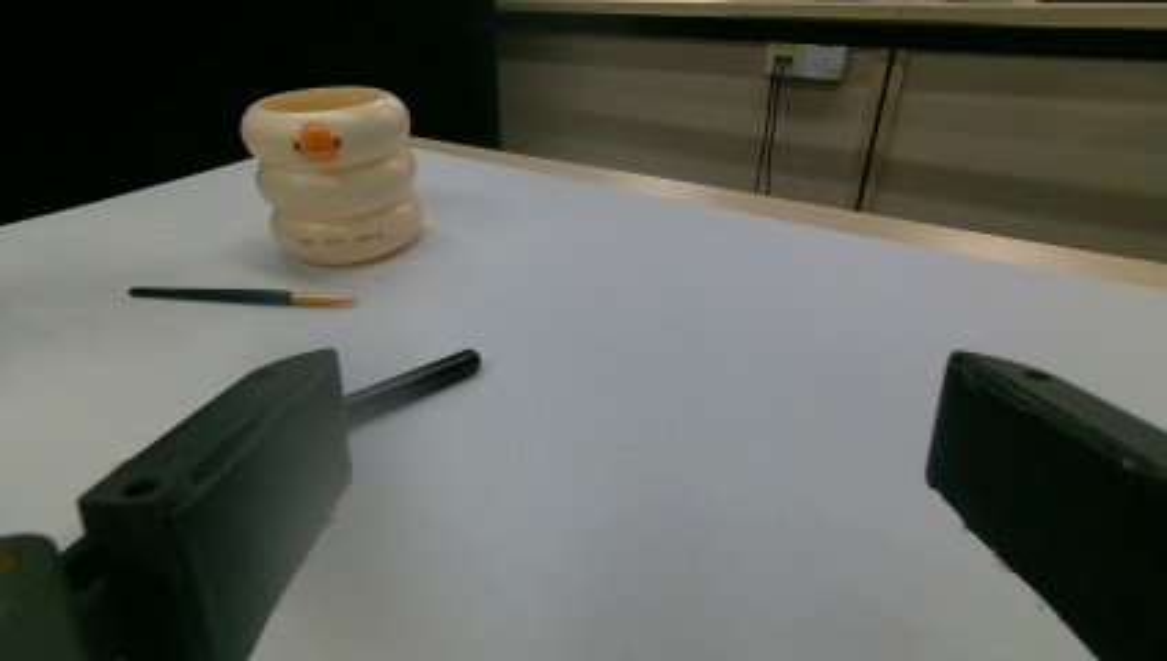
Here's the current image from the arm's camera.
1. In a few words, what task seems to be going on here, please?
Picking up items from a table
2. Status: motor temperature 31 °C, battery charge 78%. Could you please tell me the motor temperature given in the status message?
The motor temperature is 31 °C.
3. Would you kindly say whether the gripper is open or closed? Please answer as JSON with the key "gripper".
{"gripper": "open"}
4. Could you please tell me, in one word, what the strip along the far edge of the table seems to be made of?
Wood
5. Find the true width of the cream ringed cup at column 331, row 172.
0.098 m
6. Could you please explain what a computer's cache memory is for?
Cache memory keeps frequently used data close at hand so the processor can get it quickly.
